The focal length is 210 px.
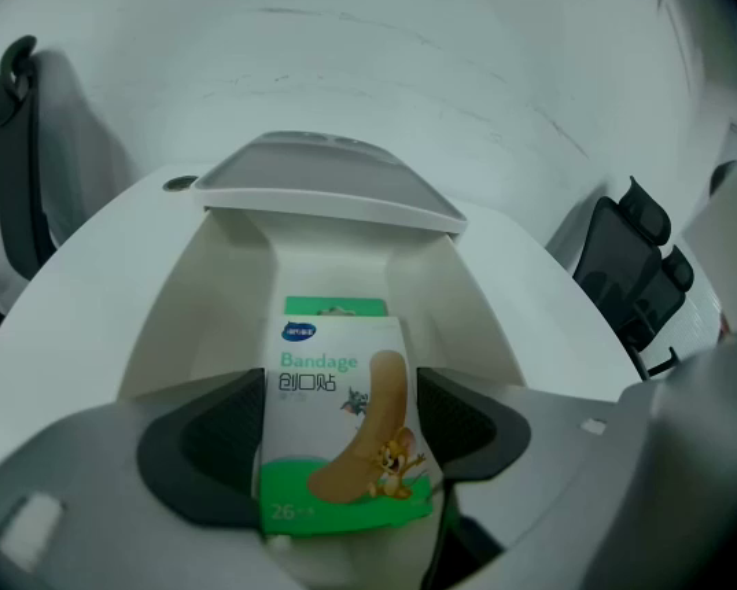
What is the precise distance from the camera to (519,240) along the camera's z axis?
415mm

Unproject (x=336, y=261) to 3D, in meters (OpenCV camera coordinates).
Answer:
(-0.030, -0.032, 0.194)

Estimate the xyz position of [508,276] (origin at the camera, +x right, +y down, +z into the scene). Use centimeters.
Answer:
(21.7, -2.4, 29.3)

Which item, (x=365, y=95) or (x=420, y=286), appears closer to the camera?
(x=420, y=286)

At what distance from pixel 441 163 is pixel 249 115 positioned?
1.409ft

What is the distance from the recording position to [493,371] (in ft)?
0.347

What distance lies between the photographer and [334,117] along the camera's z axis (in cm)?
30.9

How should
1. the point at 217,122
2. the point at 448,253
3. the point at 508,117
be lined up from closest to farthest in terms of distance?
the point at 448,253 → the point at 217,122 → the point at 508,117

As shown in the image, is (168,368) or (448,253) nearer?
(168,368)

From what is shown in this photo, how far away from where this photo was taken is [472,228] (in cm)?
37.7

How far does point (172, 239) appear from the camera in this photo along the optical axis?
0.540ft

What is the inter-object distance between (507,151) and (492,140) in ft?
0.211

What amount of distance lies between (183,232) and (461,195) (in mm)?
598

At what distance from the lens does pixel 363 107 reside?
0.305 m

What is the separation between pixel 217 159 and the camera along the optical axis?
0.307 meters

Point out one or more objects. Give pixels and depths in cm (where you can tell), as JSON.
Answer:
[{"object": "open box", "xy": [201, 303], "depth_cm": 9.8}, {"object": "upright bandage box", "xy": [338, 383]}]

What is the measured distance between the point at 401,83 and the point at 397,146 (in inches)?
5.12

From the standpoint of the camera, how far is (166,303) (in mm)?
67
